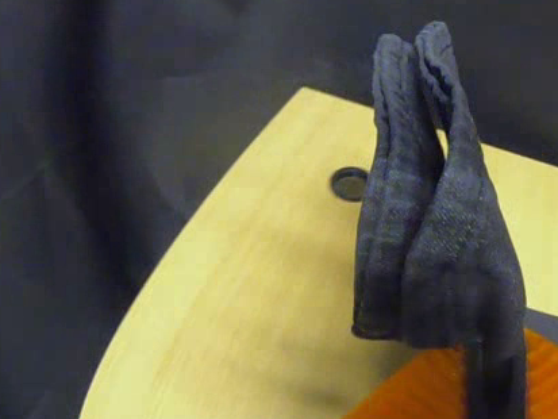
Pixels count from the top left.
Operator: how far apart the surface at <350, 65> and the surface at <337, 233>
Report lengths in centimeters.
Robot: 24.5 centimetres.
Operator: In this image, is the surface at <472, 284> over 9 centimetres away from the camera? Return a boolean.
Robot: True
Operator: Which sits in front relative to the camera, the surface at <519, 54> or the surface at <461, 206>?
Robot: The surface at <461, 206>.
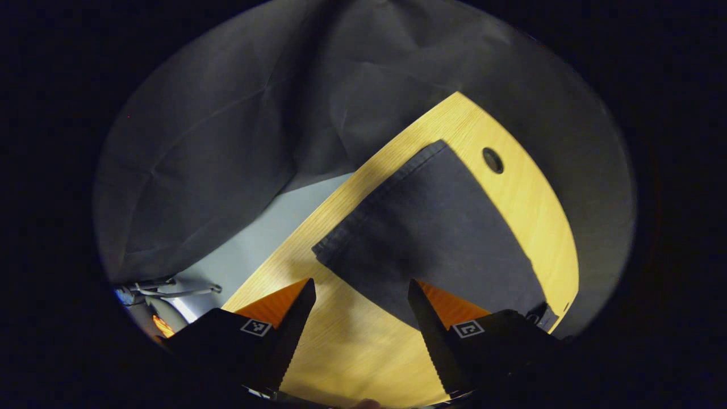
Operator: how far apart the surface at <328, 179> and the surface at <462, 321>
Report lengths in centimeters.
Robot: 97.4 centimetres.
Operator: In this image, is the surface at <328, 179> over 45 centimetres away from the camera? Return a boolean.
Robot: True
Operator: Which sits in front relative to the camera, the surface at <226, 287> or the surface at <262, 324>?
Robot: The surface at <262, 324>.
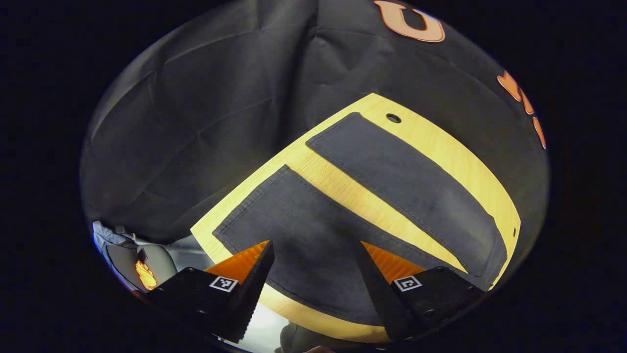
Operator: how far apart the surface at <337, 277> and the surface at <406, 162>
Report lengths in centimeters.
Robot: 24.8 centimetres.
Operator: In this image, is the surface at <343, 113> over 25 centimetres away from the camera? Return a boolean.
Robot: True
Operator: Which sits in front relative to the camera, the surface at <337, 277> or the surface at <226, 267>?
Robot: The surface at <226, 267>.
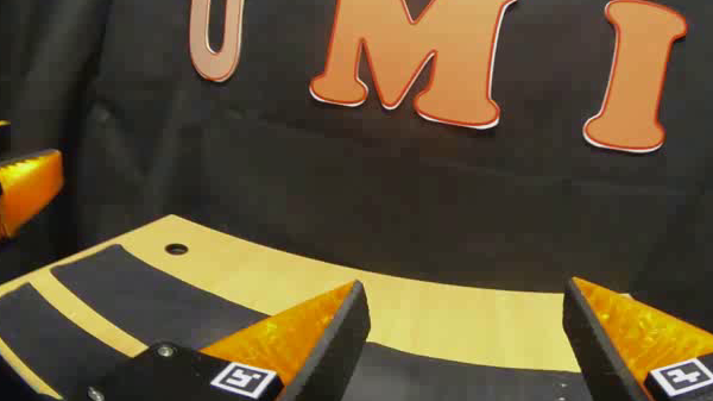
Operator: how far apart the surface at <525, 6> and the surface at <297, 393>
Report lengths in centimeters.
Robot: 65.6 centimetres.
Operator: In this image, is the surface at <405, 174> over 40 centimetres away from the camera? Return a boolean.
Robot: True
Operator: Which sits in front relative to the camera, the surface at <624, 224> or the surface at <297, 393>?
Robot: The surface at <297, 393>.
